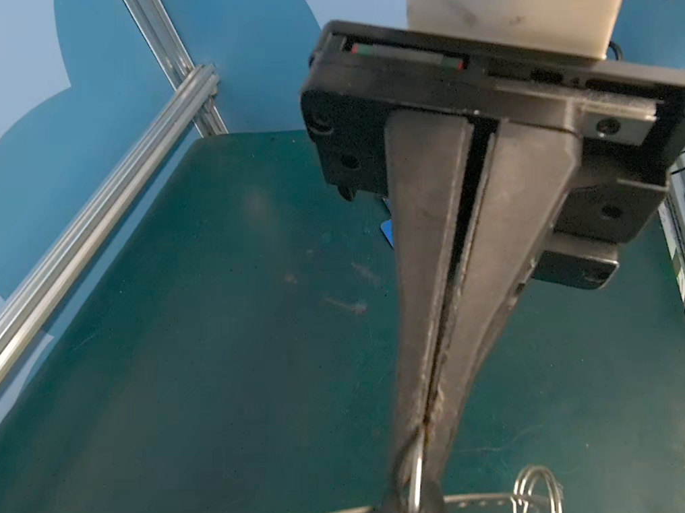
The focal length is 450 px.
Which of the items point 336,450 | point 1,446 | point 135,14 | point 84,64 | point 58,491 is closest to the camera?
point 336,450

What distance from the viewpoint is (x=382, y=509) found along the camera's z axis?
86mm

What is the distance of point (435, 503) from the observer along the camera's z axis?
0.086 m

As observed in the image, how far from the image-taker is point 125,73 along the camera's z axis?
66.4 centimetres

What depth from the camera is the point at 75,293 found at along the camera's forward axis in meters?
0.611

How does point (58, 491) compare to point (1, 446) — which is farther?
point (1, 446)

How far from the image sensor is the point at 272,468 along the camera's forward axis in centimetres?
42.5

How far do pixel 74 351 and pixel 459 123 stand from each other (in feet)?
1.926

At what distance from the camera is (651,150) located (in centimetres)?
10.8

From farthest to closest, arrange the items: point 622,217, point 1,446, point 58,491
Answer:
point 1,446 → point 58,491 → point 622,217

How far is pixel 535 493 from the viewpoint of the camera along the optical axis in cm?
34.7

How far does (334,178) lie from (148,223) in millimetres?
609

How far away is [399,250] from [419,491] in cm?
4.6

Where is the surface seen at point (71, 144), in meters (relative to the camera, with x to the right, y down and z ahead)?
(-0.325, -0.132, 0.608)

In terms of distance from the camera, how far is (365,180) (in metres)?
0.139

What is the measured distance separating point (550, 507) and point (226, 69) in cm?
68.5

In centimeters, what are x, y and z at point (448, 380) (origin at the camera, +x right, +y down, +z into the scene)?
(2.4, 2.5, 9.7)

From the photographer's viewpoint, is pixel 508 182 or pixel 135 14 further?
pixel 135 14

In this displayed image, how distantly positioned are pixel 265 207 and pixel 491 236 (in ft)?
1.855

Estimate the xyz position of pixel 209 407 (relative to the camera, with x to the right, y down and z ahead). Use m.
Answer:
(-0.125, 0.138, 0.480)

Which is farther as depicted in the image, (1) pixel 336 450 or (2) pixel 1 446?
(2) pixel 1 446

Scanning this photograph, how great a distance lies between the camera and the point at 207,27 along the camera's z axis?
68.3cm

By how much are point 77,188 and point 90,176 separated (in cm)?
2.1
